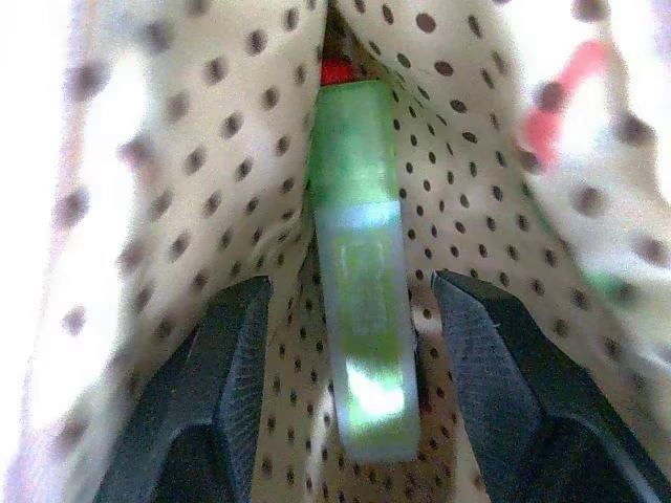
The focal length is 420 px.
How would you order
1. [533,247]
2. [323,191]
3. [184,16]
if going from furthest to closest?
[323,191]
[533,247]
[184,16]

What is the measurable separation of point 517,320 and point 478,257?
0.04 m

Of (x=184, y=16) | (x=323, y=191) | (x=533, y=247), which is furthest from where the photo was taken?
(x=323, y=191)

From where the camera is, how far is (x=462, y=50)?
0.08 meters

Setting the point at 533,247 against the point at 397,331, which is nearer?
the point at 533,247

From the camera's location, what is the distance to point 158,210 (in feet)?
0.21

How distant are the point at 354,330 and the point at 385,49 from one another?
0.08m

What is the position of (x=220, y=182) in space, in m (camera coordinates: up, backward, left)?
(0.013, -0.077, 0.020)

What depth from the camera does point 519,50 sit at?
0.06 metres

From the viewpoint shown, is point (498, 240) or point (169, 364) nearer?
point (169, 364)

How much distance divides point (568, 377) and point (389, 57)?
79 millimetres

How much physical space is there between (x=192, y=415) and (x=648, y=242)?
71 mm

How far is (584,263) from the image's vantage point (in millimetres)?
69

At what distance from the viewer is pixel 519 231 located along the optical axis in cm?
9.3

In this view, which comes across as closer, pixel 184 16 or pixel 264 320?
pixel 184 16

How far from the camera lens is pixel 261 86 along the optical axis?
0.257ft

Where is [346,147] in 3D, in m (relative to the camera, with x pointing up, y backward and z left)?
(0.031, -0.125, -0.005)

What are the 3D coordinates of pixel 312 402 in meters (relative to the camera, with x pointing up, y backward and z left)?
(-0.051, -0.137, 0.006)

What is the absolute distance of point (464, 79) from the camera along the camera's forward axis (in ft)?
0.27

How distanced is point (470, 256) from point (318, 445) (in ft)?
0.26

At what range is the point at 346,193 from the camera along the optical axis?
12.7cm

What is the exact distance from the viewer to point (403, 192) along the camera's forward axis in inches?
5.28

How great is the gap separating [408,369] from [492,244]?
0.05m
